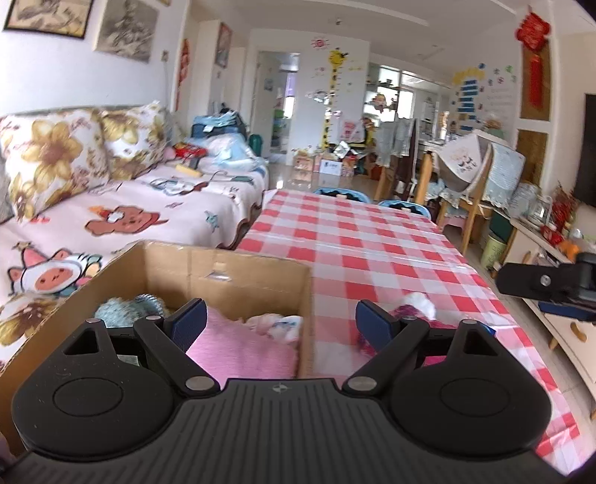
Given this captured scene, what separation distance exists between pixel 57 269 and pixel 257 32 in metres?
3.892

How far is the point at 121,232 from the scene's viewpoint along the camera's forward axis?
2.217ft

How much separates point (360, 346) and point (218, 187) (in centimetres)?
96.6

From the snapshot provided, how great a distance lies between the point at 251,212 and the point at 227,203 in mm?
222

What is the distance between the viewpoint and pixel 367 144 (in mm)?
3505

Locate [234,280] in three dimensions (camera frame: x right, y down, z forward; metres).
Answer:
(-0.051, 0.044, 0.299)

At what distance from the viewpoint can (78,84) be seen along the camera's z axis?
2.789 ft

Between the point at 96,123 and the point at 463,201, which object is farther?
the point at 463,201

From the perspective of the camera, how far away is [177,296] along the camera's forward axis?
0.309 meters

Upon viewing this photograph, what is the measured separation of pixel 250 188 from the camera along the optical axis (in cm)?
127.6

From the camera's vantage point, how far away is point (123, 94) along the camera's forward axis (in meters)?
1.207

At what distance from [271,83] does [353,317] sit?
4.218 meters

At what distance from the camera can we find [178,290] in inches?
12.04

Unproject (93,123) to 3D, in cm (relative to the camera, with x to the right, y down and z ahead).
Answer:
(-71.4, -44.3, 80.2)

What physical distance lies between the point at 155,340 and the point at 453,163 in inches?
76.43

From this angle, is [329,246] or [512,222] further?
[512,222]

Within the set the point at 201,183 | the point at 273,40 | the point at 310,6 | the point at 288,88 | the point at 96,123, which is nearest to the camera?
the point at 96,123

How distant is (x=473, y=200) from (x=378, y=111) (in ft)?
9.653

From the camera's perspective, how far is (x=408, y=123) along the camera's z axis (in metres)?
1.748

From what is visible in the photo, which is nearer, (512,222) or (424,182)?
(512,222)

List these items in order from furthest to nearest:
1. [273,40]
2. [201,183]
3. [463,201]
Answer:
[273,40] → [463,201] → [201,183]

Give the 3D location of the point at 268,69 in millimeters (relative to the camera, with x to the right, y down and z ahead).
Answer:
(-199, -2535, 3540)

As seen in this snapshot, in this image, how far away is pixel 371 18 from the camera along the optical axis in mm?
2205
